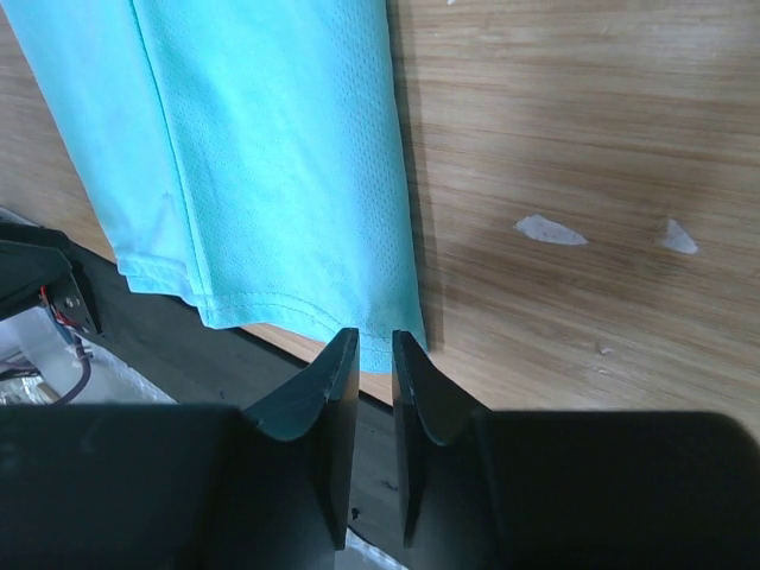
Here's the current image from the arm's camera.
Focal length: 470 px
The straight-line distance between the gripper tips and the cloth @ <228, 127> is 3.8 inches.
